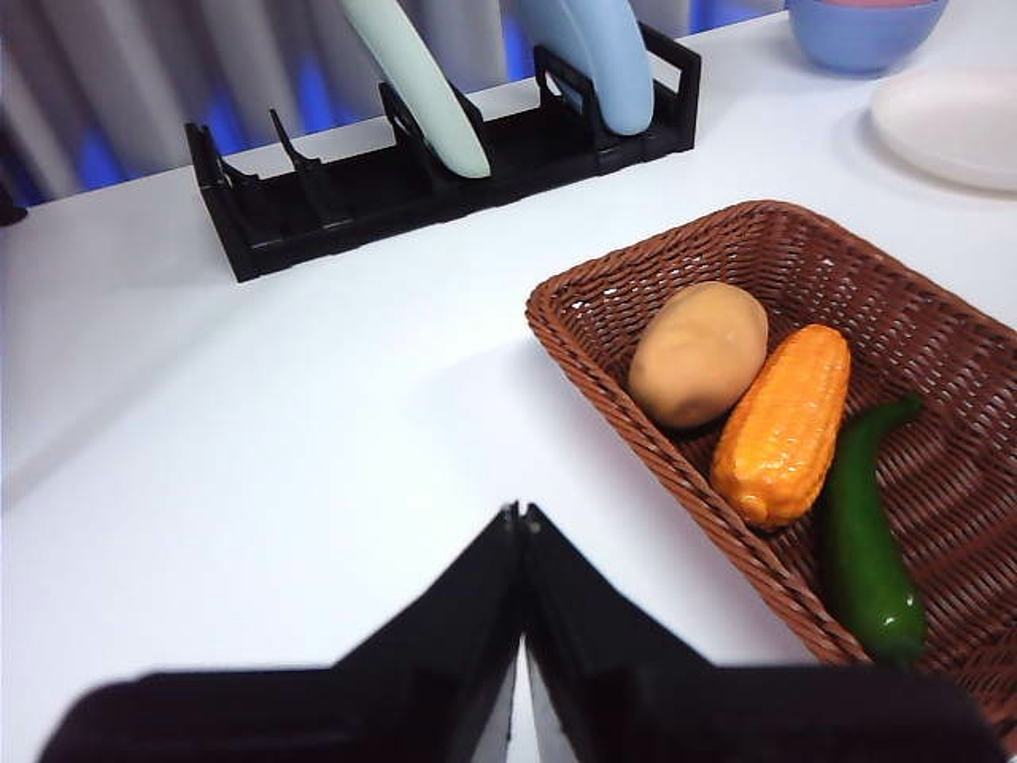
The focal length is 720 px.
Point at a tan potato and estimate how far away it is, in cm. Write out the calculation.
Pixel: (695, 355)
Opposite edges: (650, 320), (747, 389)
Apparent span = √((747 - 650)² + (389 - 320)²) = 119 px
Actual span ≈ 5.8 cm
Depth = focal length × actual span / apparent span = 720 × 5.8 / 119 = 35.1 cm
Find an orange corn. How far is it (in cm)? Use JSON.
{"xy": [781, 420], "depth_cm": 32.5}
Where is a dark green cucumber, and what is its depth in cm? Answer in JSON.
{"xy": [866, 542], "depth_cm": 30.0}
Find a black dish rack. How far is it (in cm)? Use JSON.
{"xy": [372, 188], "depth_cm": 59.4}
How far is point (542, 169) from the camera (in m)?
0.60
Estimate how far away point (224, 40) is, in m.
0.66
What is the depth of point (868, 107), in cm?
67.5
